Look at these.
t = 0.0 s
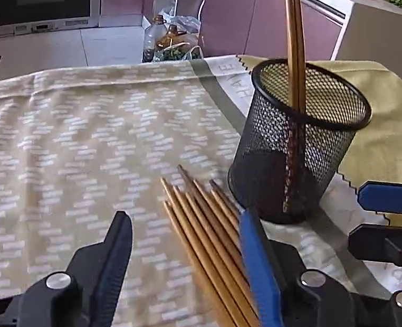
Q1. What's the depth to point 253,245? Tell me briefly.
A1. The camera depth at point 253,245 is 10.6 cm.

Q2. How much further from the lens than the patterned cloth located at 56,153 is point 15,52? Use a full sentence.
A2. The range offset of point 15,52 beyond the patterned cloth located at 56,153 is 155.1 cm.

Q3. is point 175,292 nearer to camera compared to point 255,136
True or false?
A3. True

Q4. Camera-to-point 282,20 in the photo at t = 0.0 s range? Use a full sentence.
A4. Relative to the camera, point 282,20 in the photo at t = 0.0 s sits at a depth of 91.2 cm.

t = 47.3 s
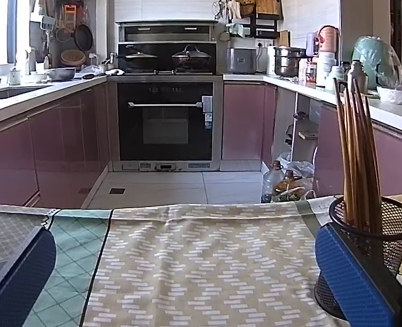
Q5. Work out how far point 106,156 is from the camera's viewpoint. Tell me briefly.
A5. Point 106,156 has a depth from the camera of 254.8 cm.

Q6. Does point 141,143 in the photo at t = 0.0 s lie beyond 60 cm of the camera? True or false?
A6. False

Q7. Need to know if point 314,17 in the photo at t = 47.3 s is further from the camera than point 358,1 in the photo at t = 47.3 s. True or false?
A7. True

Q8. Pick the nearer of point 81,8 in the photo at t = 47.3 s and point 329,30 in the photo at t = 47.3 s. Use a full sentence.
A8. Between point 81,8 in the photo at t = 47.3 s and point 329,30 in the photo at t = 47.3 s, the one more in the foreground is point 329,30 in the photo at t = 47.3 s.

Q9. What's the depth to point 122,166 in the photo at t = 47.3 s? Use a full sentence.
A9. Seen from the camera, point 122,166 in the photo at t = 47.3 s lies at a depth of 262.2 cm.

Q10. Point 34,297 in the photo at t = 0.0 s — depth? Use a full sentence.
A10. The z-distance from the camera to point 34,297 in the photo at t = 0.0 s is 6.9 cm.

